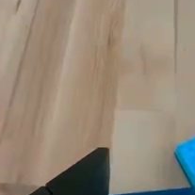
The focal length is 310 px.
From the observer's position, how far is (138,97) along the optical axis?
0.734ft

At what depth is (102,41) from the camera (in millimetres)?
253

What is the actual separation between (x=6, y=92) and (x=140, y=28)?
0.388ft

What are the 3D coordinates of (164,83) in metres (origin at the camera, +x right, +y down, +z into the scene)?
(0.051, -0.011, 0.228)

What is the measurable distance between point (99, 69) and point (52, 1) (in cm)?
8.6

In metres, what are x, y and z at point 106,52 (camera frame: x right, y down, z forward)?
(0.008, -0.036, 0.247)

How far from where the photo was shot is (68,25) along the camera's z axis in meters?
0.265

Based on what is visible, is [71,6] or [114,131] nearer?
[114,131]

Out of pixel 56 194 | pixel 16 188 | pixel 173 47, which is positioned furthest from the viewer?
pixel 173 47

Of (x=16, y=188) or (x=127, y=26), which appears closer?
(x=16, y=188)

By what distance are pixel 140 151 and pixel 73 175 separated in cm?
12.6

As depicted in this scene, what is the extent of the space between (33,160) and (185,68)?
131mm

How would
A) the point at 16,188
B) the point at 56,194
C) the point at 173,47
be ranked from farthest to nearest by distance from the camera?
1. the point at 173,47
2. the point at 16,188
3. the point at 56,194

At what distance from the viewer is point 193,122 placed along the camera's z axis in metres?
0.210

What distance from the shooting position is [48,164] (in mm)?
203

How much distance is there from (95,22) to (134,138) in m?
0.111

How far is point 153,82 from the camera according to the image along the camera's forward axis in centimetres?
22.9

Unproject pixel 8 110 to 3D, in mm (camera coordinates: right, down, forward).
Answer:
(-63, 10, 227)

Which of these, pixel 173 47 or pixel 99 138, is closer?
pixel 99 138

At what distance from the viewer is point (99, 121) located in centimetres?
21.7

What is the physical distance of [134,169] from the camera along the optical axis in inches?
7.72

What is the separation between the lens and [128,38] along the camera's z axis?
0.253 meters
